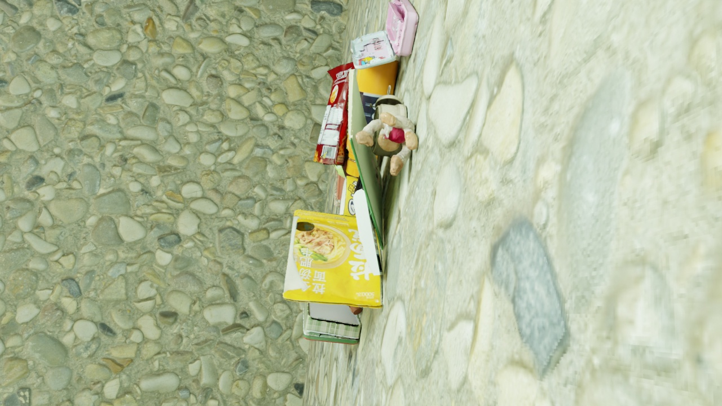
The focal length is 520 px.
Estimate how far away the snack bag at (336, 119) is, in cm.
106.0
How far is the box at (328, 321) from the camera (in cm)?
111.8
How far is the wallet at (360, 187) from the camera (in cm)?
94.6
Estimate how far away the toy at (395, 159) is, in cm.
76.4
